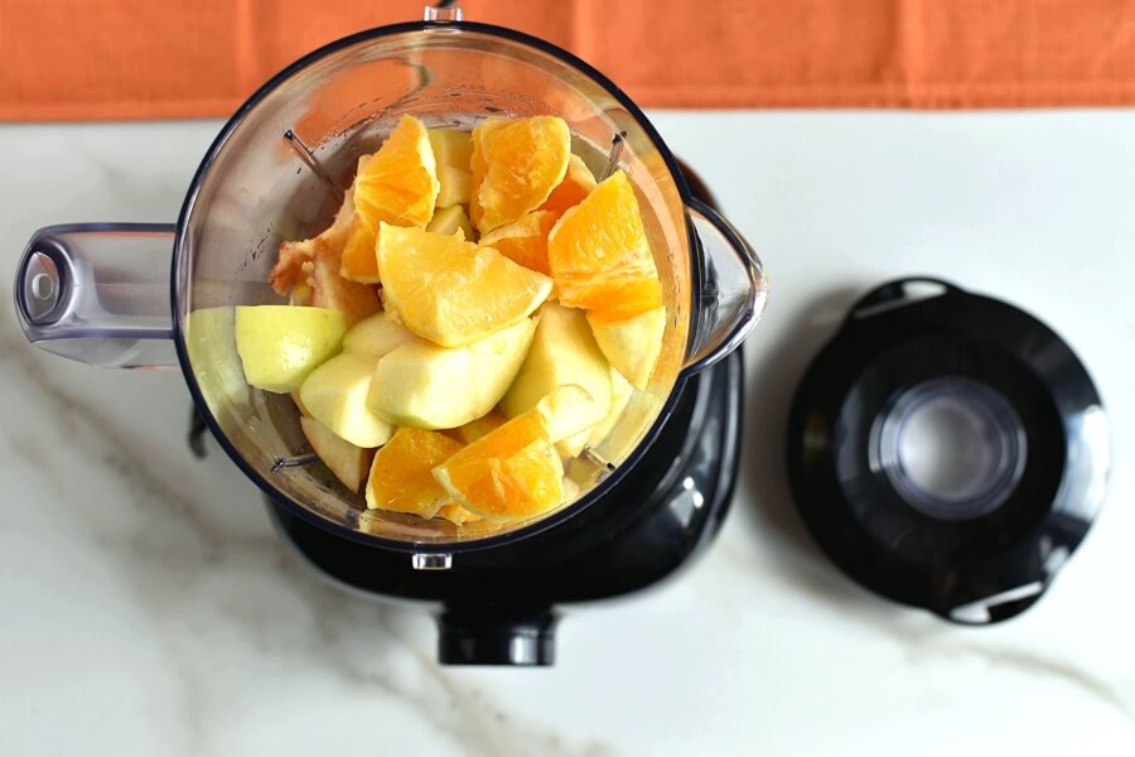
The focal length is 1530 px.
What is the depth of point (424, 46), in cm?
47.0
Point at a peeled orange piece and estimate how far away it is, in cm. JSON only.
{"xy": [454, 285], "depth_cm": 42.1}
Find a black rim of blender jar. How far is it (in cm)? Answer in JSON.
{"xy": [178, 279], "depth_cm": 45.3}
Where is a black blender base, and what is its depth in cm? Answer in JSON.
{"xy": [564, 551], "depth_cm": 53.8}
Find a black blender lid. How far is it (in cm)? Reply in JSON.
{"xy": [947, 451], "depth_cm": 59.9}
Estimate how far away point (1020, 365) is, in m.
0.575
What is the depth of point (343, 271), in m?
0.447
